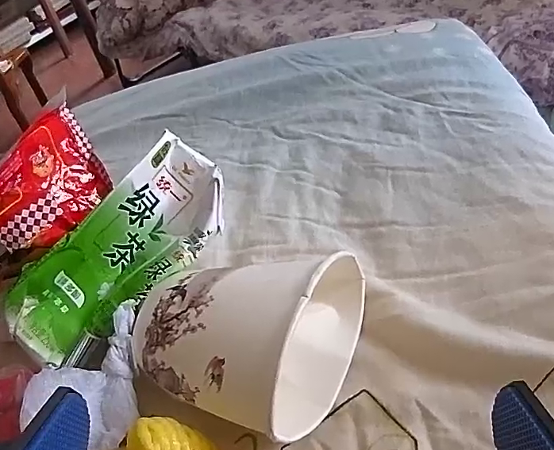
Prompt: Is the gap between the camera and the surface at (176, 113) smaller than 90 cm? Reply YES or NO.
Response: YES

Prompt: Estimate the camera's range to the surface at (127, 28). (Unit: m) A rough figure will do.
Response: 1.38 m

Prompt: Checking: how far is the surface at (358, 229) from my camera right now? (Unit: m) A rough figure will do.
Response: 0.25 m

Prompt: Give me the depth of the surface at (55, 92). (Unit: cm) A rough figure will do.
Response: 222 cm

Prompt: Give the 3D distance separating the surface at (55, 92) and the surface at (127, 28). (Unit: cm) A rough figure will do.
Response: 106 cm

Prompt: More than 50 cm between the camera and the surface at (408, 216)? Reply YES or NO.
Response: NO

